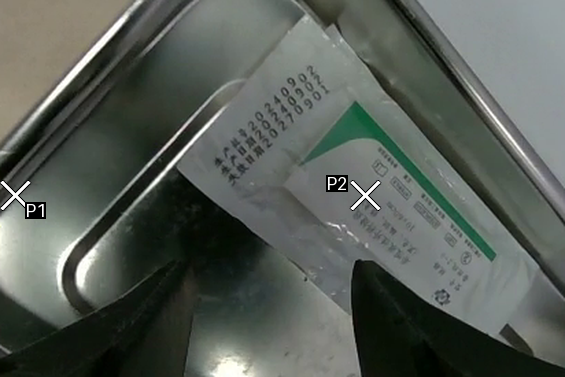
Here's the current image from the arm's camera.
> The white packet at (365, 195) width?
Somewhere near 6.0 cm.
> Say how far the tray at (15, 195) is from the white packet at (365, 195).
That's roughly 10.5 cm.
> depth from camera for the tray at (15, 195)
It's 15.3 cm away.
